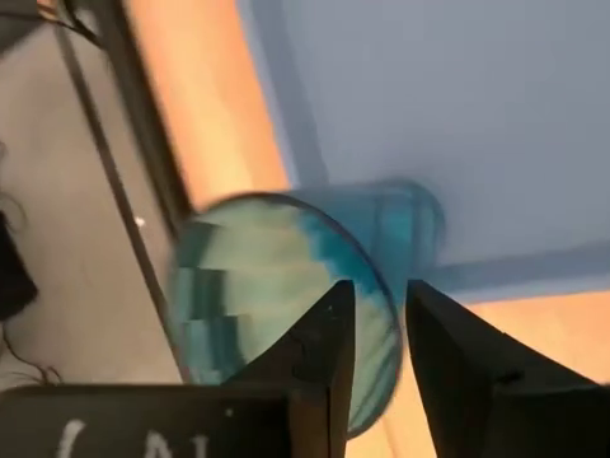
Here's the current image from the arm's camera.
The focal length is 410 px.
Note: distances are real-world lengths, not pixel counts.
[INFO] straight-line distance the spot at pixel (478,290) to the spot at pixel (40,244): 2.256 meters
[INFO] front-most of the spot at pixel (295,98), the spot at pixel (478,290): the spot at pixel (478,290)
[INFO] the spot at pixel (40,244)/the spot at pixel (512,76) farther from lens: the spot at pixel (40,244)
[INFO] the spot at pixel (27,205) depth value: 2.002 meters
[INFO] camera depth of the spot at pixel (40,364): 2.350 meters
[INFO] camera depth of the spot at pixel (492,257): 0.234 meters
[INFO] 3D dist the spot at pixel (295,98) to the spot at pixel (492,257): 0.156 meters
